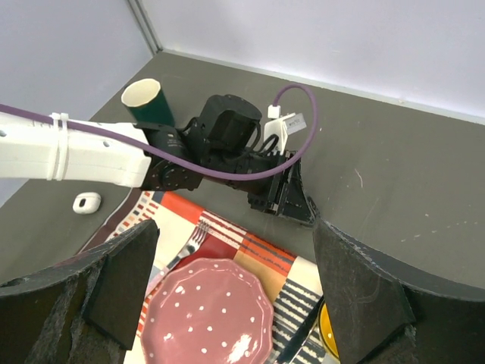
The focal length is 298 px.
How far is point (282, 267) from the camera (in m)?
0.46
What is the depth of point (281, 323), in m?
0.42
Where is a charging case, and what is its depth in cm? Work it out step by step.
Location: (87, 202)
Endpoints: (73, 203), (100, 203)
Size in pixels = 100 - 73 = 27 px
Physical size ≈ 5.2 cm
Distance from the camera = focal length · physical size / size in pixels = 298 · 5.2 / 27 = 57.4 cm
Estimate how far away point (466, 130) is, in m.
0.55
